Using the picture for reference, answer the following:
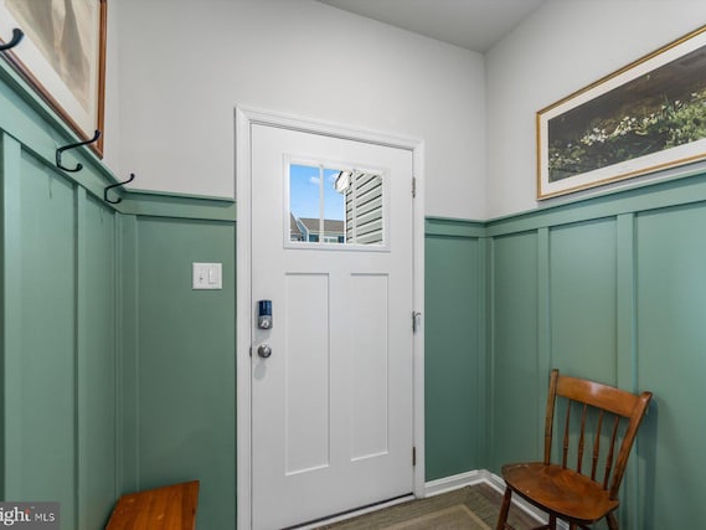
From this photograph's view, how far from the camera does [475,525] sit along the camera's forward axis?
1.77 m

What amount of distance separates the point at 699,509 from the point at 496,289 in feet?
4.03

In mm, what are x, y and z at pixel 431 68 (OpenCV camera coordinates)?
(475, -1179, 2128)

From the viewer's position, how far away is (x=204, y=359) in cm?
166

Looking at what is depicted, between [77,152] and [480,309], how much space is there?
6.70ft

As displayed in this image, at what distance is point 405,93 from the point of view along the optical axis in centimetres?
206

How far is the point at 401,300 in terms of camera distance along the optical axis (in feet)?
6.64

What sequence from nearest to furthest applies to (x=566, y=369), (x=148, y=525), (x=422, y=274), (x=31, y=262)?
(x=31, y=262) < (x=148, y=525) < (x=566, y=369) < (x=422, y=274)

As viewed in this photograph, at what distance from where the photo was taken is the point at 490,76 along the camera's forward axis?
2.22m

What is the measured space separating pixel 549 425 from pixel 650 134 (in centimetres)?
134

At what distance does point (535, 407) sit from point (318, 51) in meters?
2.20

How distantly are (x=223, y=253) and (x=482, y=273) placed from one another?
4.93ft

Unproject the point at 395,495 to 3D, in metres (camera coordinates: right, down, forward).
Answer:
(0.24, 1.29, 1.99)

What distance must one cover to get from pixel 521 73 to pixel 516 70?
2.0 inches

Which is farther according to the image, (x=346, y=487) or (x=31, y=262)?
(x=346, y=487)

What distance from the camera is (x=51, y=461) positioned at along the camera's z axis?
0.90 metres

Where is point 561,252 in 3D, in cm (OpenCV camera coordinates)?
(104, -6, 173)

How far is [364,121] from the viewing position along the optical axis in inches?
77.5

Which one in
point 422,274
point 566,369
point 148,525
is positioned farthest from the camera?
point 422,274

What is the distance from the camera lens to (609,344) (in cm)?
150

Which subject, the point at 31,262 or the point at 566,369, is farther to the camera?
the point at 566,369

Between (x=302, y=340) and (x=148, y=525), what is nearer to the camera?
(x=148, y=525)

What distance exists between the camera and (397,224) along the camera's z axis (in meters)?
2.02
